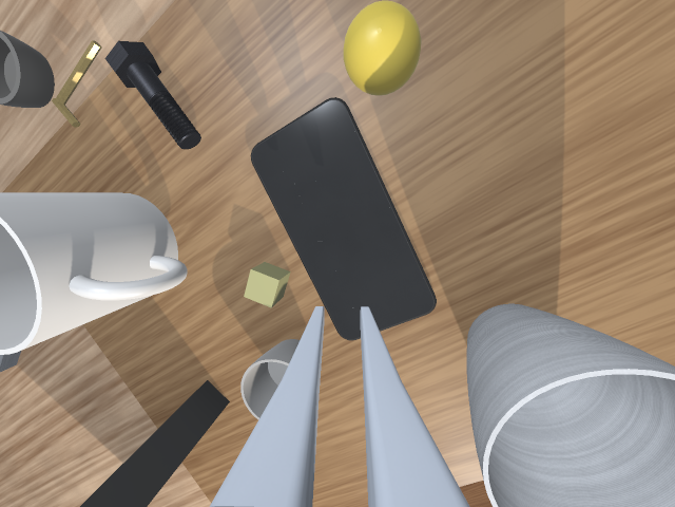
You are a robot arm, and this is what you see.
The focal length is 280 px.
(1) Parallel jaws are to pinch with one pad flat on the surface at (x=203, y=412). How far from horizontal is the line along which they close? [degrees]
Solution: 0
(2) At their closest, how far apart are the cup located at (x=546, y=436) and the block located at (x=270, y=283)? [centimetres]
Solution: 12.1
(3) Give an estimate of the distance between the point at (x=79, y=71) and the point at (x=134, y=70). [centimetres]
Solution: 6.4
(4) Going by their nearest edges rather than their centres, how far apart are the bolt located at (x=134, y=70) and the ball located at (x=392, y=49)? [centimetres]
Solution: 10.3
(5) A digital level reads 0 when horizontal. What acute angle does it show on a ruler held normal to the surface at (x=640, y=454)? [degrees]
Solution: 9
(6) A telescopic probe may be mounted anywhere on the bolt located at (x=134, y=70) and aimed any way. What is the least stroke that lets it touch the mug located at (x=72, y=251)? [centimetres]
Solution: 5.5
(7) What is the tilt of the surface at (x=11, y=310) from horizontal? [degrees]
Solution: 90
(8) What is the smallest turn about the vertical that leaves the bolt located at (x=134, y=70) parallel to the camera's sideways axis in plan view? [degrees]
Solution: 54
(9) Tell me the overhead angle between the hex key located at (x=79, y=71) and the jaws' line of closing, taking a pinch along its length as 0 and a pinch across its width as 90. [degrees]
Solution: 40
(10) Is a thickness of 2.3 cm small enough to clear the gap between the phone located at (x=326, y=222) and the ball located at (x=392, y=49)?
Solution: Nope
